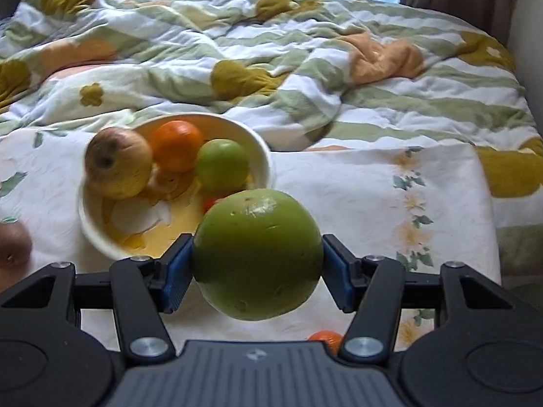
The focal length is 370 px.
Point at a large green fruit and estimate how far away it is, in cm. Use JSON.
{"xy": [256, 246], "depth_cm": 11.3}
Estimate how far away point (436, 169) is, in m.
0.363
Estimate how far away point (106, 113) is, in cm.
78.7
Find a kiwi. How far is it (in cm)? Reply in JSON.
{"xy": [9, 237], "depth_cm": 29.5}
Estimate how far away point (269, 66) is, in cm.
88.1
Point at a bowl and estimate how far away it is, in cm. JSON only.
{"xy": [98, 212], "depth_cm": 33.8}
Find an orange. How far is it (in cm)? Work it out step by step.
Pixel: (175, 144)
Edges: (163, 170), (185, 121)
Apparent size = √((185 − 163)² + (170 − 121)²) = 54 px
Real size ≈ 5.5 cm
Distance = focal length × real size ÷ apparent size = 370 × 5.5 ÷ 54 = 37.7 cm
